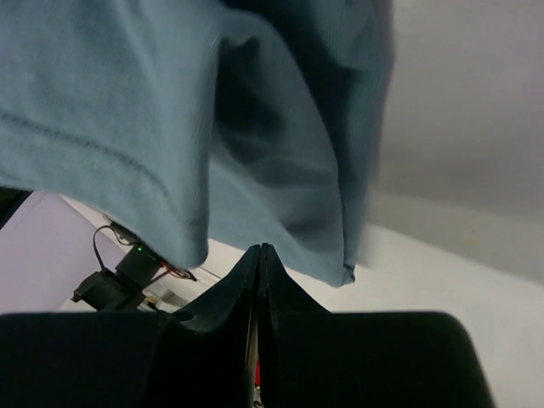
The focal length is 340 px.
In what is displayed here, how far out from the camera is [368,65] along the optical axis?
0.096 m

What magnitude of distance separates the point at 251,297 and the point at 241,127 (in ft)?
0.219

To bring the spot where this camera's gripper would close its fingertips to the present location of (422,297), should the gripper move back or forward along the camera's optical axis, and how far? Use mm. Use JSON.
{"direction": "forward", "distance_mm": 54}

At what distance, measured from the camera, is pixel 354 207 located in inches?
6.11

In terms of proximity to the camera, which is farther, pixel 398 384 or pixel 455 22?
pixel 455 22

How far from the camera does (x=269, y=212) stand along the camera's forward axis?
168 millimetres

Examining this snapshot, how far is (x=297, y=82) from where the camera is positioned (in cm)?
10.2

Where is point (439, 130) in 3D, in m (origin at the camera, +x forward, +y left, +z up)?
(0.106, -0.052, 0.024)

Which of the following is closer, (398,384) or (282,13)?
(398,384)

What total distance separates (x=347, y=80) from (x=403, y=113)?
0.021m

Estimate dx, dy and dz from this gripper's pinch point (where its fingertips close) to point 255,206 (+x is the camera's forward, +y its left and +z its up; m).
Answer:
(0.028, 0.005, 0.019)

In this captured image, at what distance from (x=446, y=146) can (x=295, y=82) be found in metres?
0.054

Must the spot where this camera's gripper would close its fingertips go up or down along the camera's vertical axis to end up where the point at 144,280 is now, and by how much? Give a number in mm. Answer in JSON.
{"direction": "down", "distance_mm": 108}

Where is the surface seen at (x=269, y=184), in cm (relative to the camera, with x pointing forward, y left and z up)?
(15.0, 0.2, 1.0)

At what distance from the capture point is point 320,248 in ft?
0.593

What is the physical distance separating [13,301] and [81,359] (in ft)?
2.977

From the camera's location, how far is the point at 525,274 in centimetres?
13.7

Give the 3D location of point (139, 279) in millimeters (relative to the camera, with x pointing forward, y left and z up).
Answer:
(576, 231, -125)

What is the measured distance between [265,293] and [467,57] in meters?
0.079

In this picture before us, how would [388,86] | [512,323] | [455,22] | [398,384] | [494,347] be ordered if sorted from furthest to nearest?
1. [494,347]
2. [512,323]
3. [388,86]
4. [455,22]
5. [398,384]

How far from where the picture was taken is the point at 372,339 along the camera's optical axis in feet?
0.103

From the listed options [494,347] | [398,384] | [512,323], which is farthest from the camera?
[494,347]

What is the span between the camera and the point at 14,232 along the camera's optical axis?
2.236 ft

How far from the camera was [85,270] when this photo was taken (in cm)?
85.3

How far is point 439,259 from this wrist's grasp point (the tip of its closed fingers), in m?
0.086
